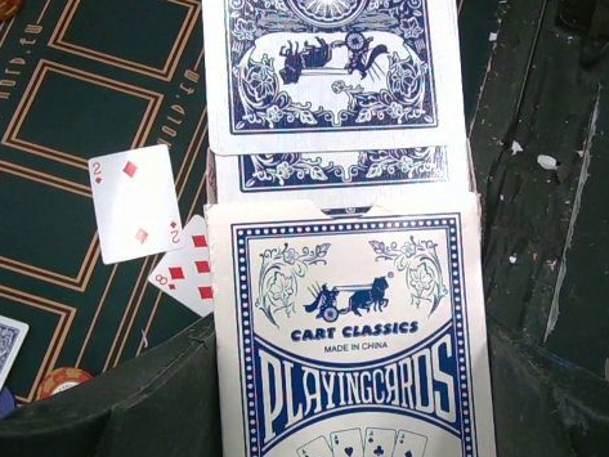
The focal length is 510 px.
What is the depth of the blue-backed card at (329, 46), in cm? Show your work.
Actual size: about 6.3 cm
Endpoints: (205, 51), (455, 41)
Size in the image = sqrt((455 - 205)^2 + (51 - 41)^2) = 250 px
Distance = focal length * actual size / size in the image = 510 * 6.3 / 250 = 12.9 cm
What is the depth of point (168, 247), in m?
0.390
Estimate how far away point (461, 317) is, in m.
0.120
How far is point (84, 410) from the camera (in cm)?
7.1
